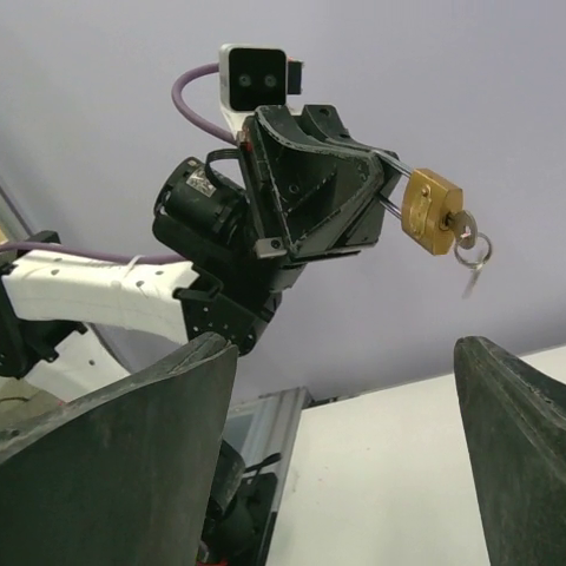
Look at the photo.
If the key at (462, 222) slid sideways at a constant speed, which way, right or left, would get it out of the photo sooner? Answer: Right
To slide the padlock at (430, 211) toward the centre of the photo, which side of it should you push on, right or left? Answer: Right
Judged from the camera's view, is the sentence 'the key at (462, 222) is not on the gripper's right' false or true? Answer: False
